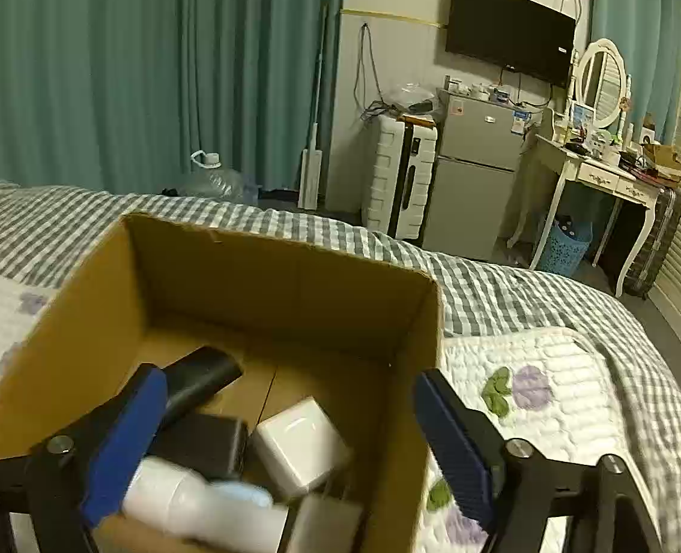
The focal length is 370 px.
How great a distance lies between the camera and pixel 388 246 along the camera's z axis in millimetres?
443

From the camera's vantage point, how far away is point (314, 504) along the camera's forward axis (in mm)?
202

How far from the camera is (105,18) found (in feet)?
3.29

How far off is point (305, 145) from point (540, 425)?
2.01 metres

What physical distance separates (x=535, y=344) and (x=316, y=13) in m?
1.98

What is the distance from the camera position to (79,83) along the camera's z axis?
1005 mm

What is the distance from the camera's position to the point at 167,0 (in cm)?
141.5

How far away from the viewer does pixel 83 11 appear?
0.87 m

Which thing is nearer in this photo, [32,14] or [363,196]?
[32,14]

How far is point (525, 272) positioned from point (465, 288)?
0.13 metres

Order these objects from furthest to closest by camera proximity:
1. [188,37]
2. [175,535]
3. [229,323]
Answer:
[188,37] → [229,323] → [175,535]

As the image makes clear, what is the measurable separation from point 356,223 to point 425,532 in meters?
1.91

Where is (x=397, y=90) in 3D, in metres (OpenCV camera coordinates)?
(0.276, -0.829, 1.505)

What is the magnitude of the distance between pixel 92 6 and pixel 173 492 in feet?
5.34

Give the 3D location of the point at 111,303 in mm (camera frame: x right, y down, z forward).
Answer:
(-158, 20, 223)

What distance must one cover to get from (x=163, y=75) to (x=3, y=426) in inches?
80.46

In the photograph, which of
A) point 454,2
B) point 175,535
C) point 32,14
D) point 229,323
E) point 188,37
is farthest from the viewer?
point 188,37

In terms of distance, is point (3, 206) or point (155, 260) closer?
point (155, 260)

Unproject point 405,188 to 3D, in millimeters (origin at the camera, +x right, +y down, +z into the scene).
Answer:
(301, -398, 1650)

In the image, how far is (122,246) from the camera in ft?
0.74

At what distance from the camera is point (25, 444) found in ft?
0.45

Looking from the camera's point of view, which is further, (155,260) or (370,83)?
(370,83)

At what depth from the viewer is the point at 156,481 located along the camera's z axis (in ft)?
0.53
